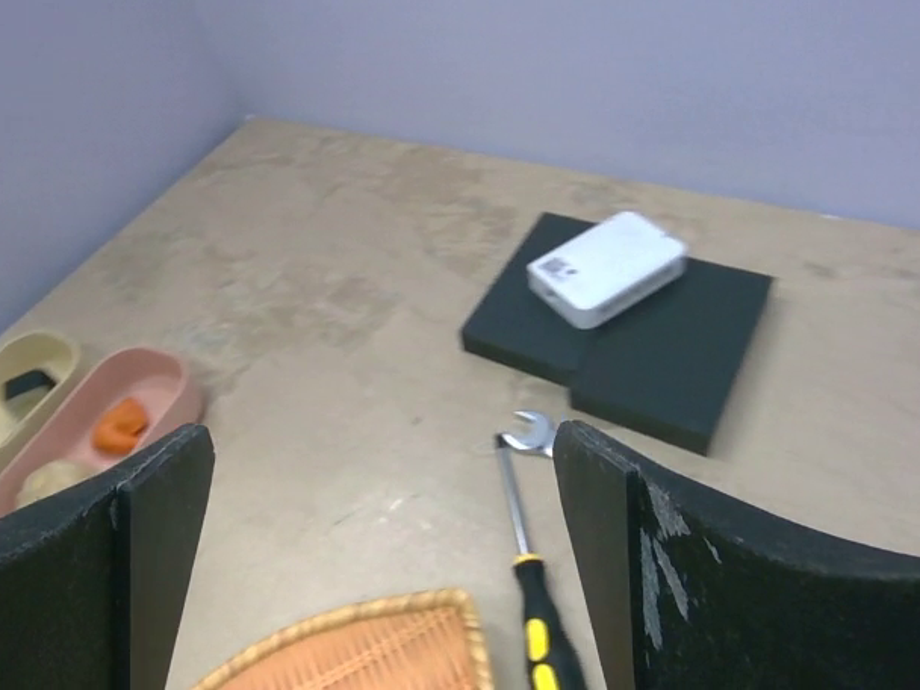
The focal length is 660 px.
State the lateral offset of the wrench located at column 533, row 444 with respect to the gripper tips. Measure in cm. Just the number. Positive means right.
10.3
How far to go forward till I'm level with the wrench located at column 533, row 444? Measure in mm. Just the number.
184
